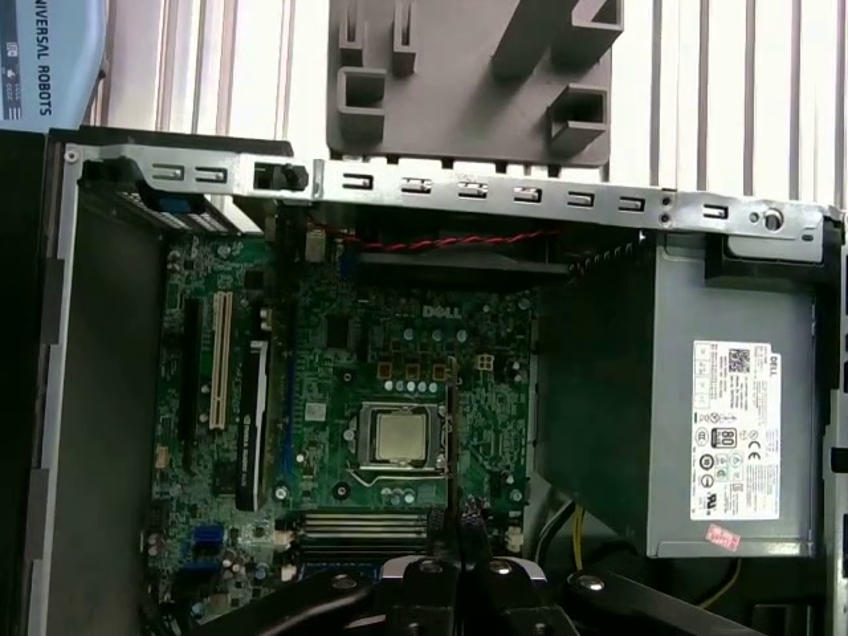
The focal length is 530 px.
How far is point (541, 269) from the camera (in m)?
0.218
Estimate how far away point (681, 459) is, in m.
0.225
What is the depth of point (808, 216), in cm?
22.1
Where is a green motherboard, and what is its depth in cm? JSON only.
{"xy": [316, 420], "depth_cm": 34.5}
